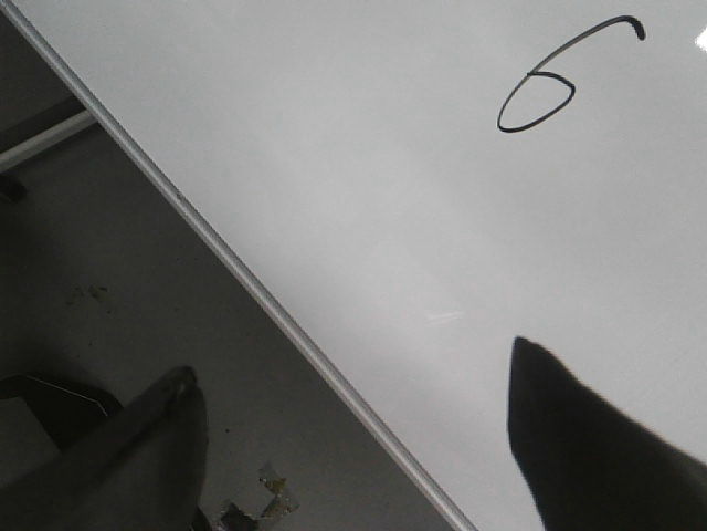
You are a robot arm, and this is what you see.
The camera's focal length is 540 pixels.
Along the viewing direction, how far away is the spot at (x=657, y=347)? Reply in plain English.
The spot at (x=657, y=347) has a depth from the camera of 31.0 cm.
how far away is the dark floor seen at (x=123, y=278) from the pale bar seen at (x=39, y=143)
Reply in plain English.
Going straight from the pale bar seen at (x=39, y=143) to the dark floor seen at (x=123, y=278) covers 37.7 cm.
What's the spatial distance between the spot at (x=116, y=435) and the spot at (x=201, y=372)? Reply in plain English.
Straight-line distance, the spot at (x=116, y=435) to the spot at (x=201, y=372): 108.6 cm.
